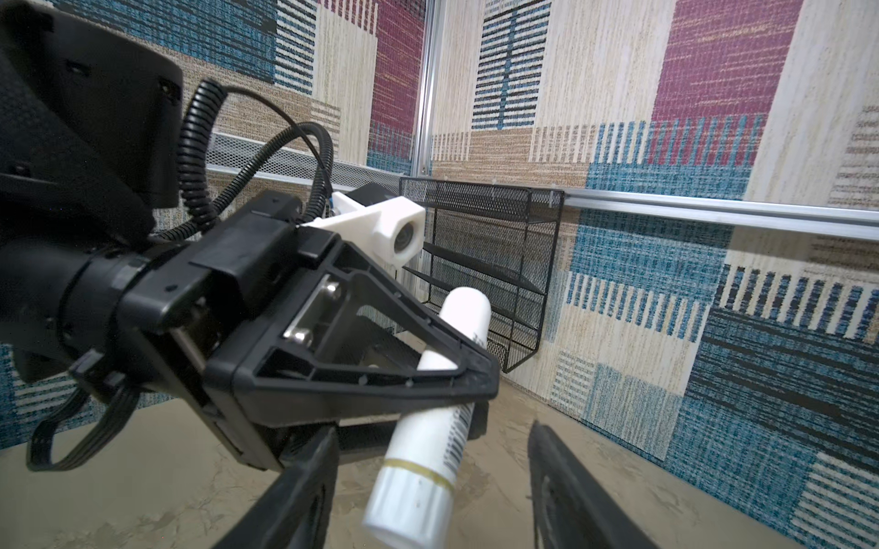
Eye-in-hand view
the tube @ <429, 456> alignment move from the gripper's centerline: 0.1 centimetres to the left and 0.2 centimetres down
